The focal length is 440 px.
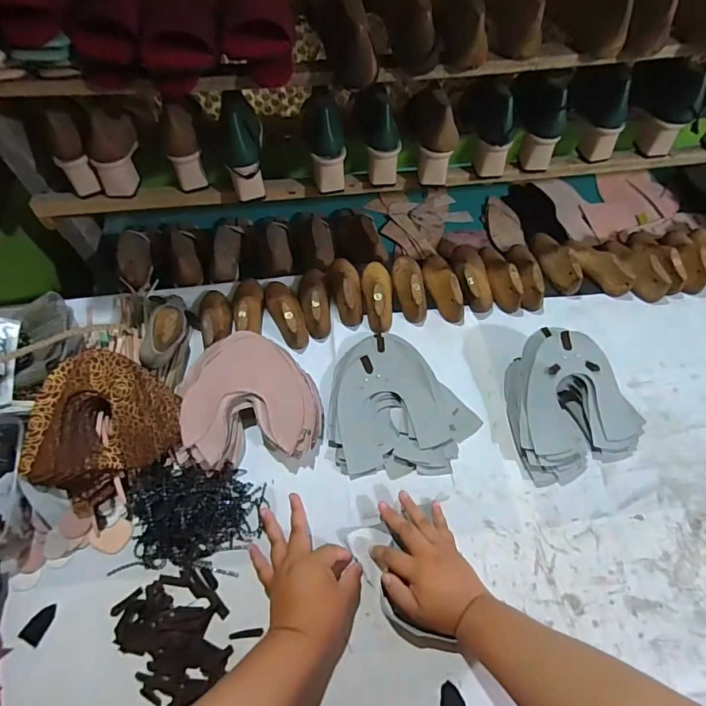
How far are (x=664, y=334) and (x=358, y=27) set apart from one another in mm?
651

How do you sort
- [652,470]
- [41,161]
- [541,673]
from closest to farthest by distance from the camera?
[541,673] → [652,470] → [41,161]

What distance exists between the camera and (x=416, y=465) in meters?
0.623

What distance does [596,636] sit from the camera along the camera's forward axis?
0.528 metres

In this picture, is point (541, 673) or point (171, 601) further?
point (171, 601)

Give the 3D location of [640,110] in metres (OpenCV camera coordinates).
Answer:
(0.513, -0.432, 0.790)

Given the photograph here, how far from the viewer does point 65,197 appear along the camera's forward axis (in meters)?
0.759

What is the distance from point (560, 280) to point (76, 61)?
77.6 centimetres

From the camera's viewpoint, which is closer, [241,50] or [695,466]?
[241,50]

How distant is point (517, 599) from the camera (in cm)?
54.6

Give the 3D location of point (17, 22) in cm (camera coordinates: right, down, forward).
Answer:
(-36.5, -36.0, 48.2)

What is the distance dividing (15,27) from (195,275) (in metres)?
0.453

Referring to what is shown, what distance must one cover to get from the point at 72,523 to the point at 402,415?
0.463m

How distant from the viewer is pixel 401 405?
26.14 inches

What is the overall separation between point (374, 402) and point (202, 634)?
36.2cm

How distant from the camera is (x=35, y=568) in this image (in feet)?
1.881

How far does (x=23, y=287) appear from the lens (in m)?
1.023

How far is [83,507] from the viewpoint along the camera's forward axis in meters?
0.575

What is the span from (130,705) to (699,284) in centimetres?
102.1

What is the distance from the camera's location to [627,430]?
24.80 inches

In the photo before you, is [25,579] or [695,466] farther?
[695,466]

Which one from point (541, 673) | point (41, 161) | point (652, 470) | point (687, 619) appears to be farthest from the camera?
point (41, 161)

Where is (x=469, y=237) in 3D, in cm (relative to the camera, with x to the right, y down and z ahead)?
(27.4, -27.3, 104.3)
